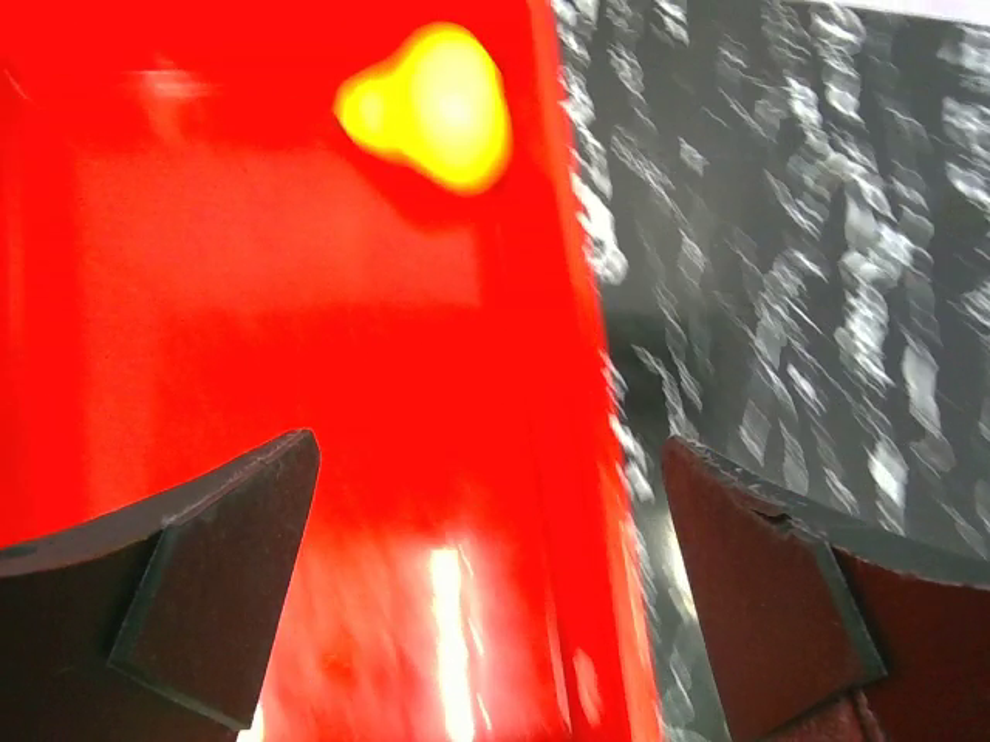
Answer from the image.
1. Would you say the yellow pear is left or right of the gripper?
Left.
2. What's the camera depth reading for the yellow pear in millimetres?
Approx. 301 mm.
